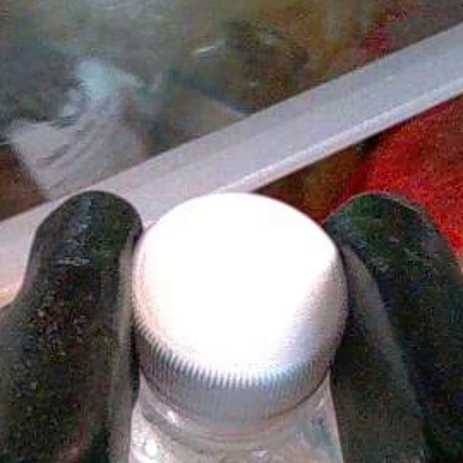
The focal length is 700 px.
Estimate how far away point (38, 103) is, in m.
0.372
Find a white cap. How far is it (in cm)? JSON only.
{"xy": [239, 297], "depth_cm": 8.2}
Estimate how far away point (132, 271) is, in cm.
8.6
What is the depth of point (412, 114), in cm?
31.9
